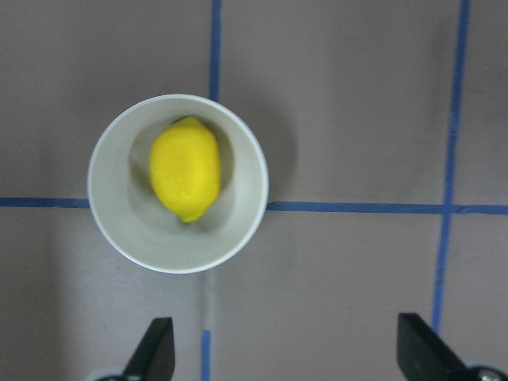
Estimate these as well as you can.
The lemon near x=185, y=169 — how wide is it in reality?
1: 0.08 m 2: 0.19 m 3: 0.12 m
=> 1
Checking: how far is the lemon near x=185, y=169 from the table near x=357, y=103?
1: 0.18 m 2: 0.27 m 3: 0.41 m
=> 1
Estimate the camera's range to the lemon near x=185, y=169.
1: 0.76 m 2: 0.32 m 3: 0.50 m 4: 0.21 m
=> 2
I want to know how far the bowl near x=128, y=230 is from the camera.
1: 0.34 m 2: 0.16 m
=> 1
